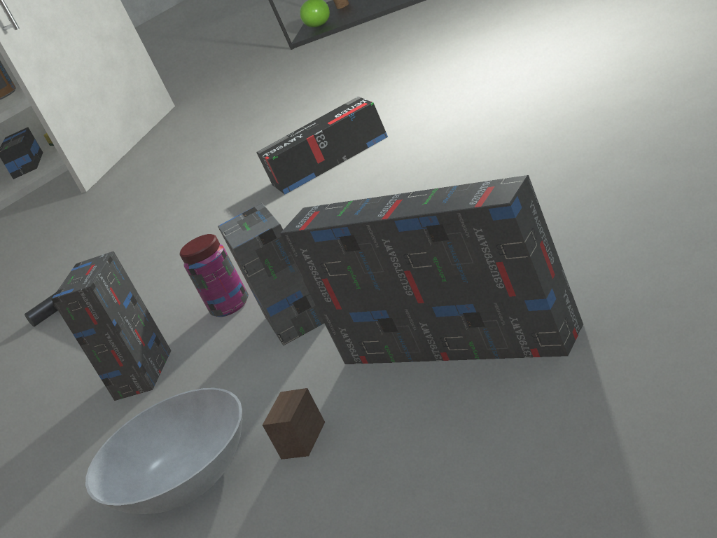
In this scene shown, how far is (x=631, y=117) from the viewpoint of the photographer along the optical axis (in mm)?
1549

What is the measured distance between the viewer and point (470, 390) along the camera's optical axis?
3.711ft

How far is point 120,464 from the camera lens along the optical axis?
122.7 cm

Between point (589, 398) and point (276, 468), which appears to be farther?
point (276, 468)

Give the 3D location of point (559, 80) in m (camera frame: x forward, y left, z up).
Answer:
(1.784, -0.332, 0.311)

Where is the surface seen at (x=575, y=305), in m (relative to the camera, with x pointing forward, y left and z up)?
(1.137, -0.229, -0.039)

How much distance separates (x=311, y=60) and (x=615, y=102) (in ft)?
3.48

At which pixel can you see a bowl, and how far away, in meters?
[167,452], 1.247 meters

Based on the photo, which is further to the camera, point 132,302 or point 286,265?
point 132,302

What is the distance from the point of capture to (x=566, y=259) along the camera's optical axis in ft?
4.20

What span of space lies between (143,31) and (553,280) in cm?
293.4

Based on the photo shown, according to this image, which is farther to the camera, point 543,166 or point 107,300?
point 543,166

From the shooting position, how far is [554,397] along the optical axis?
3.490 feet

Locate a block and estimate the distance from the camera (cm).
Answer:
(294, 424), 113.2 cm

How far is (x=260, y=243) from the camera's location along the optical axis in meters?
1.32

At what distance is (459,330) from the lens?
1.16 metres

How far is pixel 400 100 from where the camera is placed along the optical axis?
6.633ft

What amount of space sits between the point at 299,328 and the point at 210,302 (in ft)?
0.62

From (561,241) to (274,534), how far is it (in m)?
0.52
